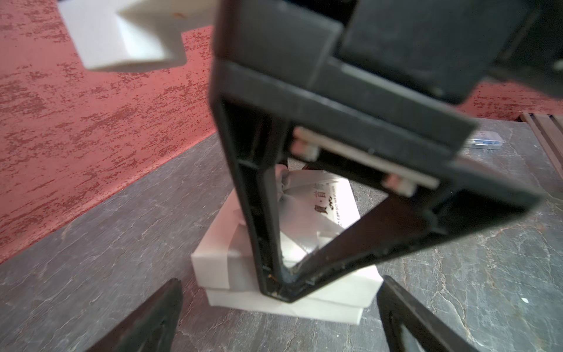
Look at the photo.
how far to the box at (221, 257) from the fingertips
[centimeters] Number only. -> 3.4
